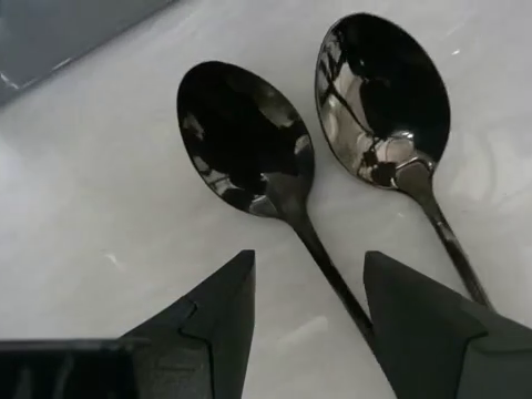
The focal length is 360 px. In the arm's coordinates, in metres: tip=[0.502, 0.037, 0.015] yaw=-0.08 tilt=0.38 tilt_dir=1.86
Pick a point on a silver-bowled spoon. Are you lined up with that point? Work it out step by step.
Silver-bowled spoon: at (380, 89)
Spot straight below the gripper: (313, 262)
Offset right in the picture ≈ 0.021 m
Offset up in the picture ≈ 0.052 m
Picture right, in the arm's axes = (cos(yaw), sin(yaw)) = (cos(-0.08), sin(-0.08)) = (0.997, -0.080)
Picture up, in the arm's axes = (-sin(yaw), cos(yaw)) = (0.080, 0.997)
Move = offset right · picture right + offset up · picture up = 0.021 · (0.997, -0.080) + 0.052 · (0.080, 0.997) = (0.025, 0.050) m
New position = tip + move = (0.502, 0.037) + (0.025, 0.050) = (0.527, 0.087) m
Length of the move = √(0.025² + 0.050²) = 0.056 m
Lined up (within 0.02 m)? 0.056 ≥ 0.02, so no
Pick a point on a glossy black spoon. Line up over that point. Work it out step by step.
Glossy black spoon: at (243, 126)
Spot straight below the gripper: (313, 262)
Offset right in the picture ≈ -0.020 m
Offset up in the picture ≈ 0.043 m
Picture right, in the arm's axes = (cos(yaw), sin(yaw)) = (cos(-0.08), sin(-0.08)) = (0.997, -0.080)
Picture up, in the arm's axes = (-sin(yaw), cos(yaw)) = (0.080, 0.997)
Move = offset right · picture right + offset up · picture up = -0.020 · (0.997, -0.080) + 0.043 · (0.080, 0.997) = (-0.017, 0.044) m
New position = tip + move = (0.502, 0.037) + (-0.017, 0.044) = (0.485, 0.081) m
Length of the move = √((-0.017)² + 0.044²) = 0.047 m
Lined up already (within 0.02 m)? 0.047 ≥ 0.02, so no
